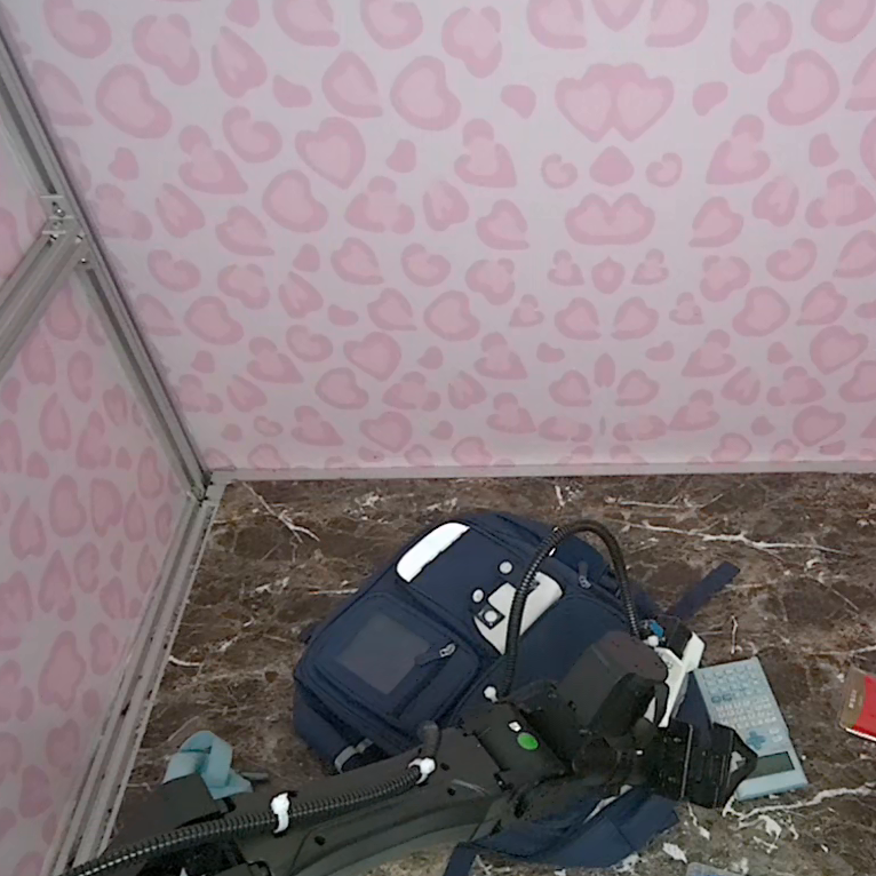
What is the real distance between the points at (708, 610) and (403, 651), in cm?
38.2
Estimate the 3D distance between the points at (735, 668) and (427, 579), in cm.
37.9
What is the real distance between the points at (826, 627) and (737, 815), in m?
0.278
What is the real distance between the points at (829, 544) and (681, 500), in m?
0.209
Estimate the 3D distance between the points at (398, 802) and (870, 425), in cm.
94.3
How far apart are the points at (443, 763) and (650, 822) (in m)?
0.365
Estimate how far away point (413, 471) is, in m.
1.260
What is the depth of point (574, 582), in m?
1.043
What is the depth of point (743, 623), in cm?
106.5
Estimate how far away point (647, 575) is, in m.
1.112
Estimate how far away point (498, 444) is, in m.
1.234
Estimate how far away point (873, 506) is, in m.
1.190
